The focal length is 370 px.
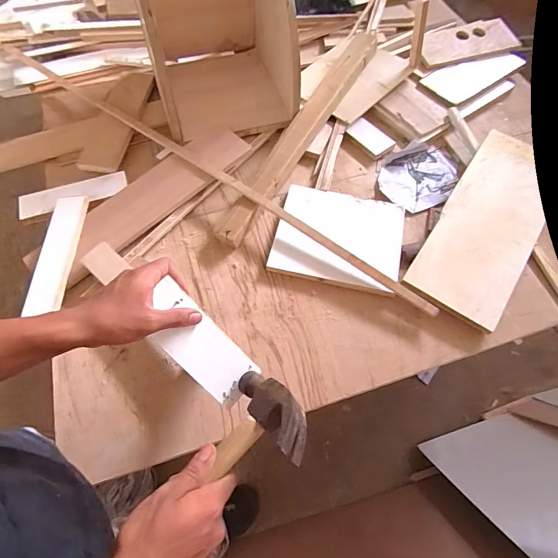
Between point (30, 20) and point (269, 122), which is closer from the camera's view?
point (269, 122)

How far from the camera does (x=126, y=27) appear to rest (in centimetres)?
95.9

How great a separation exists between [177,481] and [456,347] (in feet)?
1.567

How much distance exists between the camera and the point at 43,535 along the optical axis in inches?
14.21

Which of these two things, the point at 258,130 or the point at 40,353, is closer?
the point at 40,353

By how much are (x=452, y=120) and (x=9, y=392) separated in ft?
4.915

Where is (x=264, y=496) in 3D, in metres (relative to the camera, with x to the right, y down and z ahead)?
(-0.044, 0.668, 1.140)

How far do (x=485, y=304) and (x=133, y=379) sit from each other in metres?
0.594

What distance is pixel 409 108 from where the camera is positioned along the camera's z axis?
88.3cm

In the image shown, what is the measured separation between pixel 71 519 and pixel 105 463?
0.137 metres

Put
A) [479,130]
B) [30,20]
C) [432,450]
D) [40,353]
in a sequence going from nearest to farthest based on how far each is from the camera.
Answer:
[40,353]
[479,130]
[30,20]
[432,450]

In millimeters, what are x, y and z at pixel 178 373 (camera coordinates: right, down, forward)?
(-161, 152, 597)

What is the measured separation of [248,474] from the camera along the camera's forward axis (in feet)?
3.812

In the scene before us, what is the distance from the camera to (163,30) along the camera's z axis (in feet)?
2.952

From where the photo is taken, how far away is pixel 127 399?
58.2cm

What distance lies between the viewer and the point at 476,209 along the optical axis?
71.1 centimetres

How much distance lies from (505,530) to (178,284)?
0.974 metres

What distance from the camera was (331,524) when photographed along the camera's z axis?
108.0cm

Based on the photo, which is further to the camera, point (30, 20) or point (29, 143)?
point (30, 20)

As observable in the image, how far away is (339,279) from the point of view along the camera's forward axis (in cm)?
66.4

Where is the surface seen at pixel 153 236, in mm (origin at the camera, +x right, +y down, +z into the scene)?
(-240, -82, 710)

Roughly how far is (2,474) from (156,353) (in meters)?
0.254

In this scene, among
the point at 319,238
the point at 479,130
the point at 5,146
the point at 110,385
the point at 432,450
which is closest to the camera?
the point at 110,385
